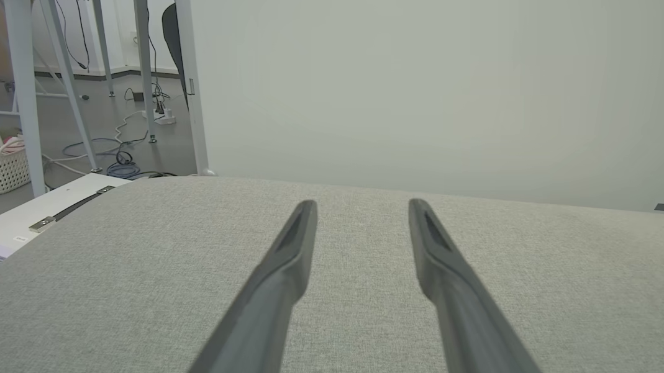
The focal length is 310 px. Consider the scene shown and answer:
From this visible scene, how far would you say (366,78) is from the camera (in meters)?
0.618

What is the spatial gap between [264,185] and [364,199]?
6.01 inches

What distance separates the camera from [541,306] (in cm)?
27.1

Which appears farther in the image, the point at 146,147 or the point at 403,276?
the point at 146,147

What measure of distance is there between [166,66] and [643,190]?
283.8 cm

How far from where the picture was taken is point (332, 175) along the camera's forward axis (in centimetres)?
73.1

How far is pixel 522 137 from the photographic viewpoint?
0.642 metres

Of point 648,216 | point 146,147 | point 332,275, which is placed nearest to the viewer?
point 332,275

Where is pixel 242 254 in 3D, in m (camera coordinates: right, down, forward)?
(-0.092, 0.070, 0.316)

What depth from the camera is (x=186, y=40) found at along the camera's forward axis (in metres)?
0.620

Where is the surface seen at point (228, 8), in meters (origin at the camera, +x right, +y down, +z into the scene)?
(-0.197, -0.340, 0.583)

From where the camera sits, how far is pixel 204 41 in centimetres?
61.8

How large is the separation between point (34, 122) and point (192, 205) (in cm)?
83.4

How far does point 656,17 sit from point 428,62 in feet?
1.441

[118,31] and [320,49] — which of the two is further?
[118,31]

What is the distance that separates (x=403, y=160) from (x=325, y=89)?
0.236 metres

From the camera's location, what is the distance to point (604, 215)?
0.472 metres

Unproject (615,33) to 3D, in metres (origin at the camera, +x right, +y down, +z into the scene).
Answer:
(0.545, -0.295, 0.530)

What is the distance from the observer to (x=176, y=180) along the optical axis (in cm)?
48.7

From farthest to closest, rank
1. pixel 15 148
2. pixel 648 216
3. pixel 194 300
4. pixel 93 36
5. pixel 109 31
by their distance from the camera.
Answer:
pixel 109 31 > pixel 93 36 > pixel 15 148 > pixel 648 216 > pixel 194 300

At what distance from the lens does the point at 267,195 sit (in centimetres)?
43.0

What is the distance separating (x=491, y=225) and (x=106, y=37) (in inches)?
117.10

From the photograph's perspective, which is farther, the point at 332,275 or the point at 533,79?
the point at 533,79
